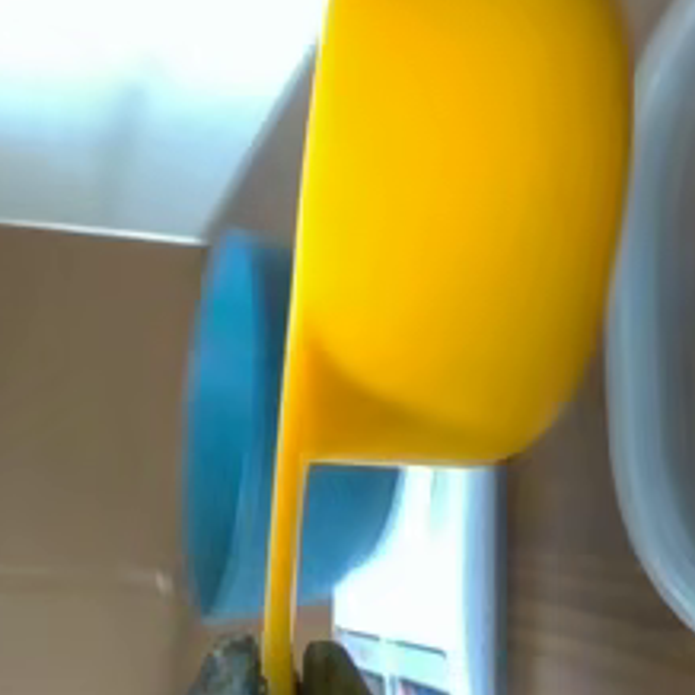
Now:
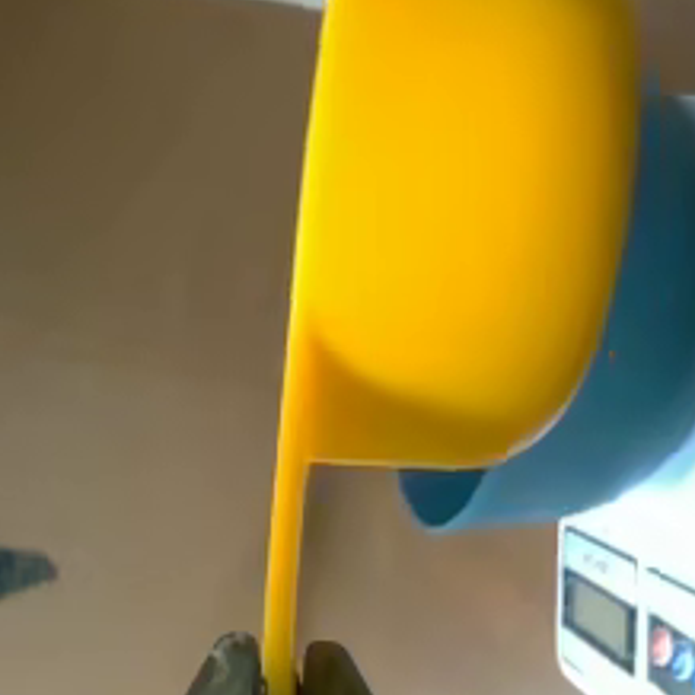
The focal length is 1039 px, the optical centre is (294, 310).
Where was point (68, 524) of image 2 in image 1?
out of view
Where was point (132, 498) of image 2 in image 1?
out of view
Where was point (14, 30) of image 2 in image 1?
out of view
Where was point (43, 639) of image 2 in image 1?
out of view
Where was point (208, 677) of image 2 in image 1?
on the gripper
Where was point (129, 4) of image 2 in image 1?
out of view
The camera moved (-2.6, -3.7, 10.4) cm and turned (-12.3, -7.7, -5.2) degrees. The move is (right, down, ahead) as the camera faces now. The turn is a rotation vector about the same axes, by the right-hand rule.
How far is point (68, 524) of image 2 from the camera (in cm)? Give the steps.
In image 1: out of view, so can't triangulate
Depth ≈ 112.6 cm
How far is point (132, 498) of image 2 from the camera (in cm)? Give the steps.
In image 1: out of view, so can't triangulate
Depth ≈ 113.6 cm
